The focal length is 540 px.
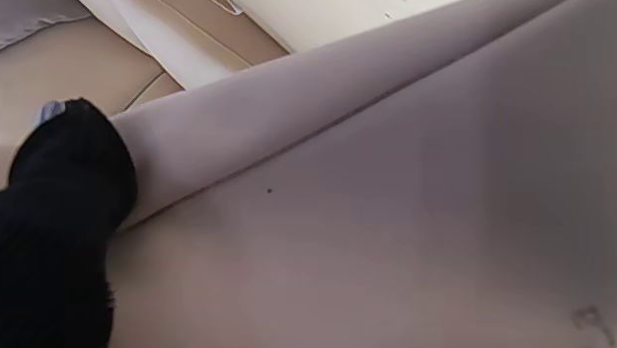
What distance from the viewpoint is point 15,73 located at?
0.570 m

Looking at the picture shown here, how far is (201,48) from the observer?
0.549 m

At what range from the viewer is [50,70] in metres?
0.565

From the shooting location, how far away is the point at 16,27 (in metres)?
0.609

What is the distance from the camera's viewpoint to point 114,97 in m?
0.537
